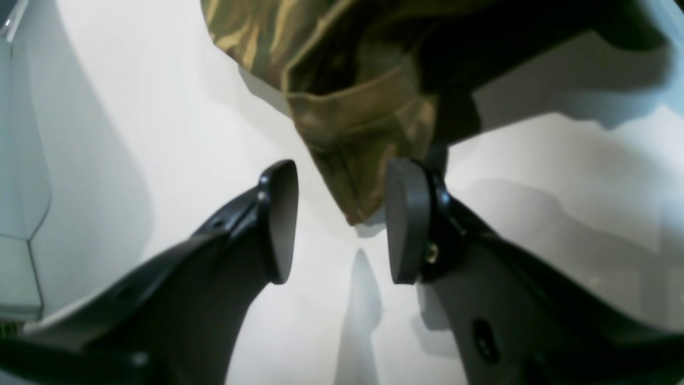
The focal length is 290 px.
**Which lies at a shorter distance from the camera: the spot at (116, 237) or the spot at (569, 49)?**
That's the spot at (569, 49).

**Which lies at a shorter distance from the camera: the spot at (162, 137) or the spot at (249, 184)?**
That's the spot at (249, 184).

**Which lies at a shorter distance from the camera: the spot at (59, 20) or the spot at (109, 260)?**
That's the spot at (109, 260).

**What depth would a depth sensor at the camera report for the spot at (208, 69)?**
The spot at (208, 69) sits about 27.0 cm away.

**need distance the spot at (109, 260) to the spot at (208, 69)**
It comes to 19.5 cm.

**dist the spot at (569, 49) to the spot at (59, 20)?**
My estimate is 61.7 cm.

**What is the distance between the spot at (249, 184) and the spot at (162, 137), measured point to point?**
Approximately 11.8 cm.

